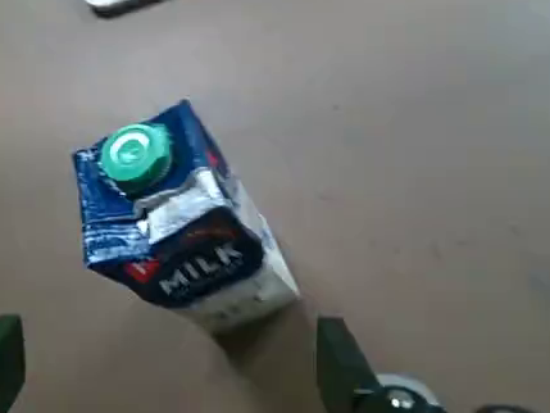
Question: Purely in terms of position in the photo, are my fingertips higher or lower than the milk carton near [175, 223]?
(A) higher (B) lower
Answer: B

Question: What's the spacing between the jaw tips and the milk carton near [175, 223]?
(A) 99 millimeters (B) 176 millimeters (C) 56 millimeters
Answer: C

